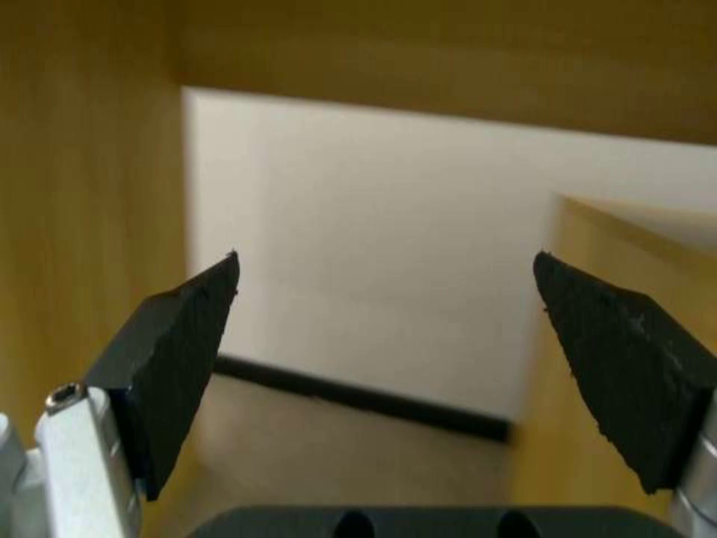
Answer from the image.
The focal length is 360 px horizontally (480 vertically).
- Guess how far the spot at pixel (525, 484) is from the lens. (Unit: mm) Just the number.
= 639
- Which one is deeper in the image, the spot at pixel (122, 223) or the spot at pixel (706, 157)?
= spot at pixel (706, 157)
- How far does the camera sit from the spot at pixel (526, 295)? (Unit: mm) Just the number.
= 808
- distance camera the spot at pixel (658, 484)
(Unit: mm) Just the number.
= 78
